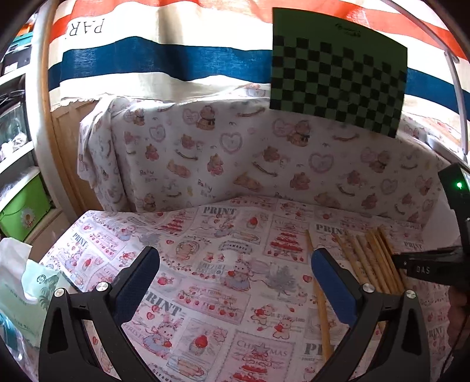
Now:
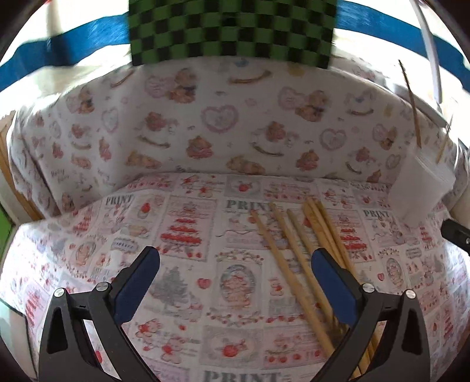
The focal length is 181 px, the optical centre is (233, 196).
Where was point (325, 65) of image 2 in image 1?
[393, 135]
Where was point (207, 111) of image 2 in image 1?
[314, 156]
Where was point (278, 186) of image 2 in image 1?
[349, 218]
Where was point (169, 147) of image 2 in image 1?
[276, 177]
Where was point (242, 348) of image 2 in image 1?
[333, 325]
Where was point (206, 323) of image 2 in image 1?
[309, 307]
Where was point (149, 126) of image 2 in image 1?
[264, 156]
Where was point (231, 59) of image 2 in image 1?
[338, 122]
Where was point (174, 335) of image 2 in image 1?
[285, 316]
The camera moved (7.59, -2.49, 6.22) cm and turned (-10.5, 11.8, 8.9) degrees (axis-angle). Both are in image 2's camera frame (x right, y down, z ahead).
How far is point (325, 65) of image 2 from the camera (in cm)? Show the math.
Match in image 1: (393, 135)
Lens distortion: too large to triangulate
Estimated depth ≈ 10.8 cm
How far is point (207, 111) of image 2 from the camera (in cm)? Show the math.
Match in image 1: (314, 156)
Lens distortion: too large to triangulate
Estimated depth ≈ 16.5 cm
